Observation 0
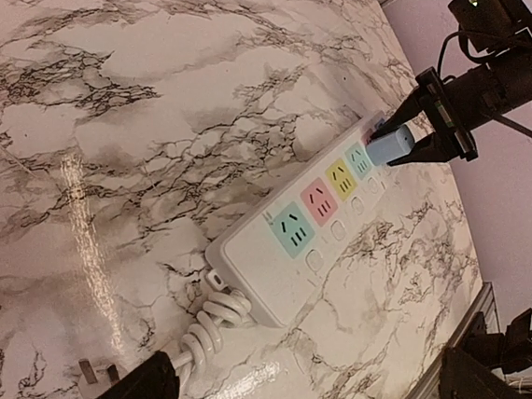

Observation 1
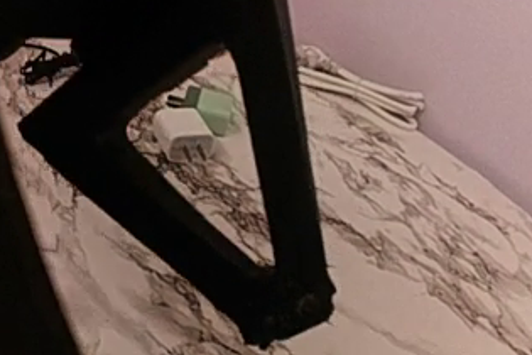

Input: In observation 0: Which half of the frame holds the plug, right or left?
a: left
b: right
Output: b
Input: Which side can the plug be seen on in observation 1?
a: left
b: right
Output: a
